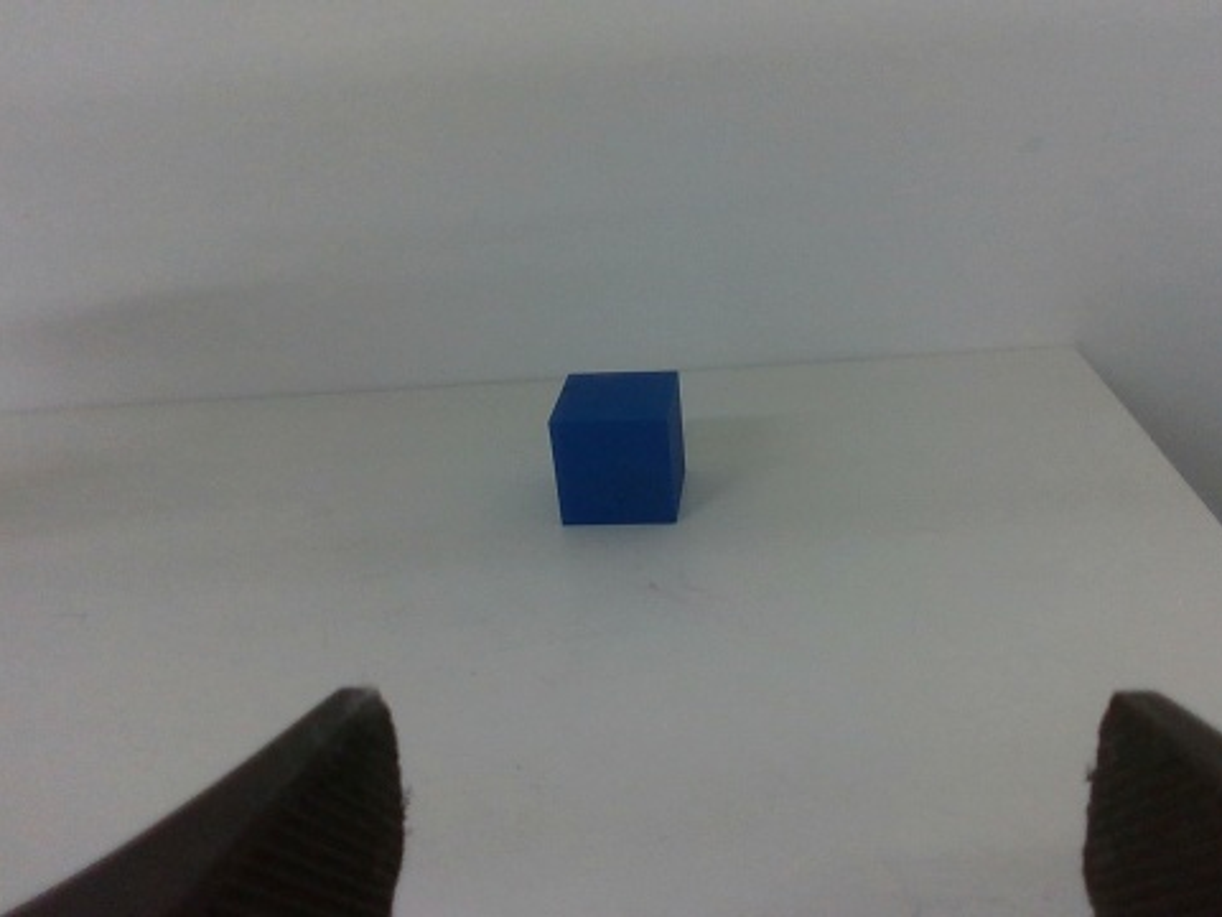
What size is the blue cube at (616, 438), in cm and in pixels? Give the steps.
True size ≈ 6.9 cm
Endpoints: (614, 372), (619, 522)
Apparent size = √((619 - 614)² + (522 - 372)²) = 150 px
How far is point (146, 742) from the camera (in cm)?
38.6
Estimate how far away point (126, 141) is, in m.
0.60
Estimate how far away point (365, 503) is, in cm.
53.5
